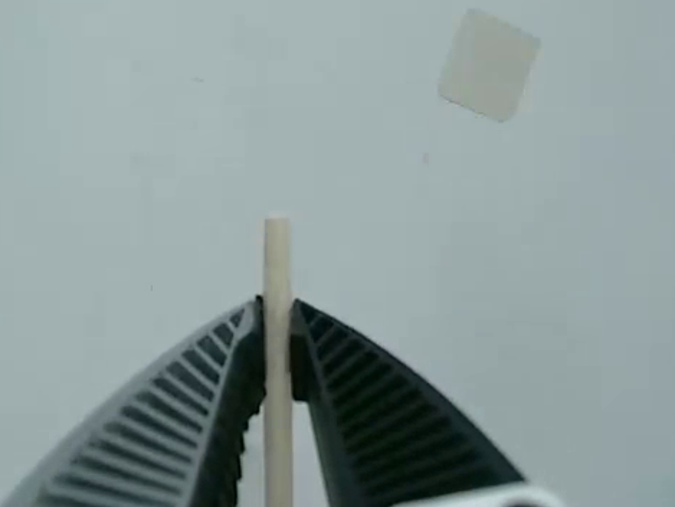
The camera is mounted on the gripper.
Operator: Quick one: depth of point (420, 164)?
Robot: 0.408 m
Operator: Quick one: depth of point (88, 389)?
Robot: 0.404 m
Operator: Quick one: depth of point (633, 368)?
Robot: 0.480 m
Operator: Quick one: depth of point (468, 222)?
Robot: 0.425 m
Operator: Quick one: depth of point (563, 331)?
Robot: 0.460 m
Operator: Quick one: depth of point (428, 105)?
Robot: 0.398 m
